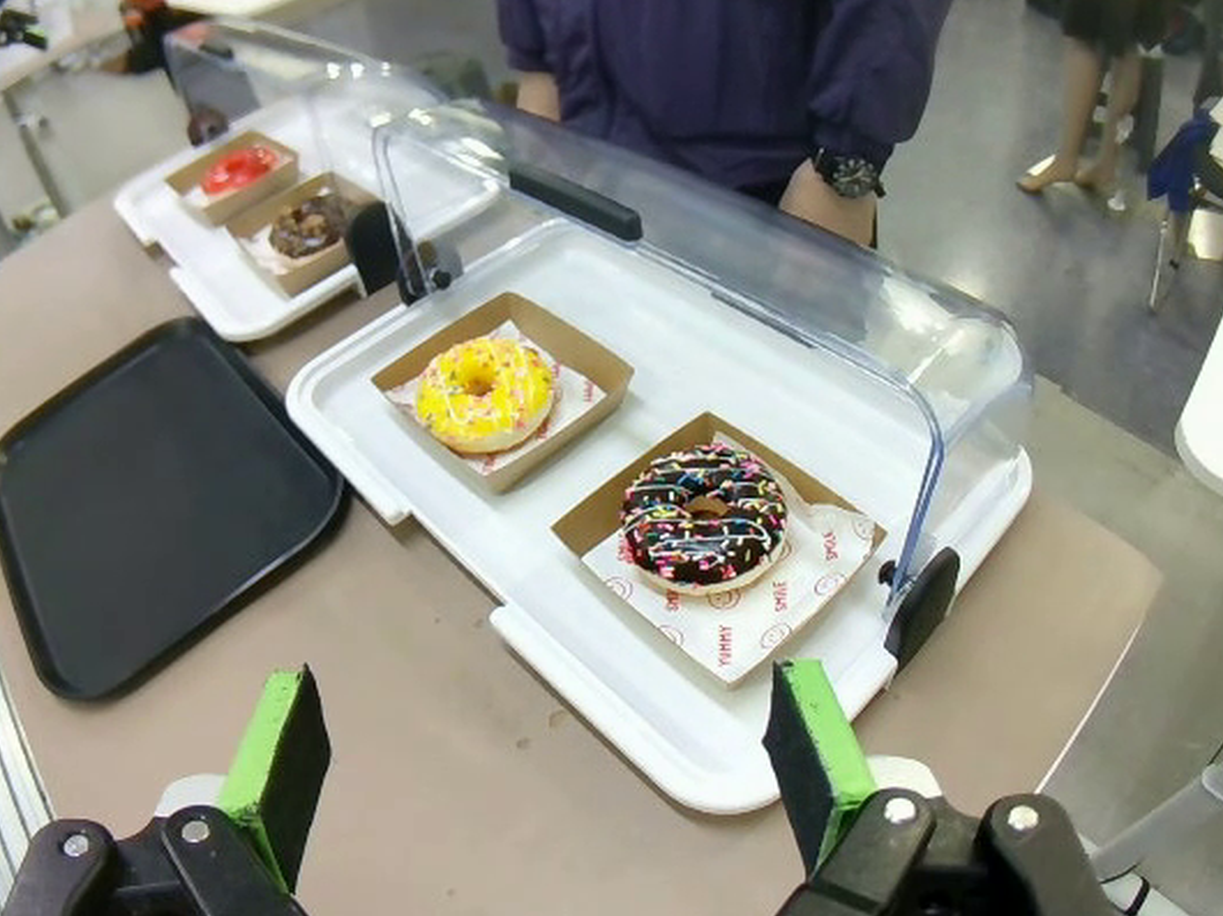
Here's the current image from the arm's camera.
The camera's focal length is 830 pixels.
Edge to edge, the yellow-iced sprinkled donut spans 9.2 centimetres.
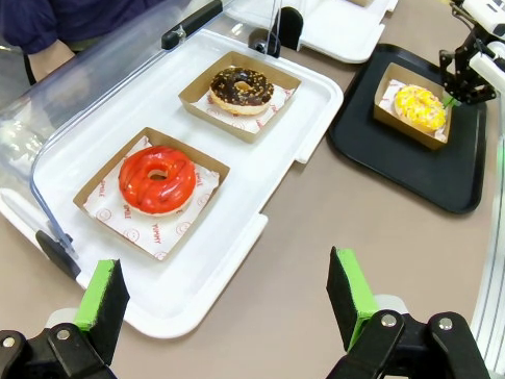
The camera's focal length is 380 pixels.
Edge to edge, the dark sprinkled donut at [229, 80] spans 9.6 centimetres.
